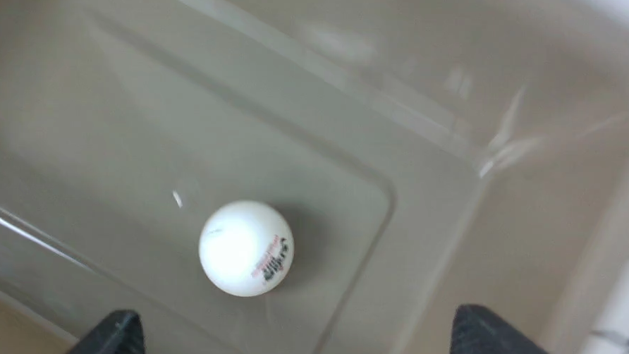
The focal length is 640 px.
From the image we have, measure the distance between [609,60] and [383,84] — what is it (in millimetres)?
87

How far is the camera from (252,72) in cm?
27.2

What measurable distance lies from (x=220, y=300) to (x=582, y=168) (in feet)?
0.487

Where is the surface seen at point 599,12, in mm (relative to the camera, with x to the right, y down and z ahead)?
(88, -51, 206)

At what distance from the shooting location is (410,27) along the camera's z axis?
0.265 m

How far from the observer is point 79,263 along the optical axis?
0.862 ft

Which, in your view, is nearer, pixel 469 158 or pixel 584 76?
pixel 584 76

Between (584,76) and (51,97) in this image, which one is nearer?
(584,76)

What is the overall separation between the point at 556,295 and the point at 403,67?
4.50 inches

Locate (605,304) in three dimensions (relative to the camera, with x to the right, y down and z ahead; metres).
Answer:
(0.084, 0.037, 0.191)

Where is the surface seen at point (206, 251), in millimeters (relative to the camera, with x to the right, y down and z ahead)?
(-41, 28, 240)

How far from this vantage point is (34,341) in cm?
24.7

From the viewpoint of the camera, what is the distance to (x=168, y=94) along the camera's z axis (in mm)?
269

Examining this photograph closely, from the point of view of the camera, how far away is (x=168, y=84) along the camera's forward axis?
26.9 cm

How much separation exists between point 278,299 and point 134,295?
0.199 feet

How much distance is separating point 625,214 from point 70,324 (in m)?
0.211

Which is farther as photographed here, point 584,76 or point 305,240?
point 305,240

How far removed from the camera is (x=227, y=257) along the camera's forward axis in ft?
0.770

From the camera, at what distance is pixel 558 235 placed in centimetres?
22.6

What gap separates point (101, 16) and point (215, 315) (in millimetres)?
135

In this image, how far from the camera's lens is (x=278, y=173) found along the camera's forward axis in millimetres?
270
